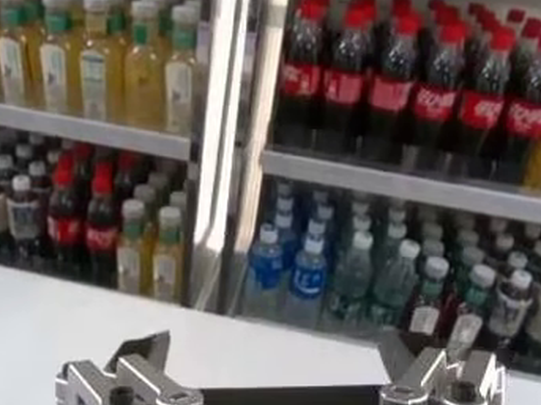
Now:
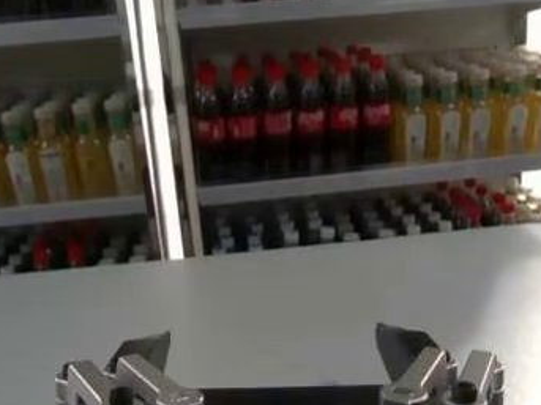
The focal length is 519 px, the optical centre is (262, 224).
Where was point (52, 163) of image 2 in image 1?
[94, 69]
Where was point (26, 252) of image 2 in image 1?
[51, 163]
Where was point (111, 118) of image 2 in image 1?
[176, 31]
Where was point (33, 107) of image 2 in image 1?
out of view
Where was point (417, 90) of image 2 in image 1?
out of view
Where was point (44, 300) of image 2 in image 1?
out of view
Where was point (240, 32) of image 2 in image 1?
out of view
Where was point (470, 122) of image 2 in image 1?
out of view
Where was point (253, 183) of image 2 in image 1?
[333, 163]
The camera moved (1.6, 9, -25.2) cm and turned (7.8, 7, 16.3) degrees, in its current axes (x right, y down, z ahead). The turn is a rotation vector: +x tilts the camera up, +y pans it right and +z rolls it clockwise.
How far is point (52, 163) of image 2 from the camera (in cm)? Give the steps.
Match in image 1: (94, 69)
Lens distortion: small
Without the rotation = (94, 69) rotated by (-7.8, -7, -16.3) degrees = (-2, 200)
Parallax in x = -2 - 52 = -54 px
Pixels from centre = -2 - 262 = -264 px
Depth = (focal length × move right - pixels from centre × move ahead) / parallax = (519 × 1.6 - (-264) × (-25.2)) / (-54) = (830.4 - 6652.8) / (-54) = -5822.4 / (-54) = 107.8 cm
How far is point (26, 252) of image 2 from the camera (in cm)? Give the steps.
Match in image 1: (51, 163)
Lens distortion: small
Without the rotation = (51, 163) rotated by (-7.8, -7, -16.3) degrees = (-26, 306)
Parallax in y = 306 - 252 = 54 px
Pixels from centre = 306 - 224 = 82 px
Depth = (focal length × move down - pixels from centre × move ahead) / parallax = (519 × 9 - 82 × (-25.2)) / 54 = (4671 - (-2066.4)) / 54 = 6737.4 / 54 = 124.8 cm
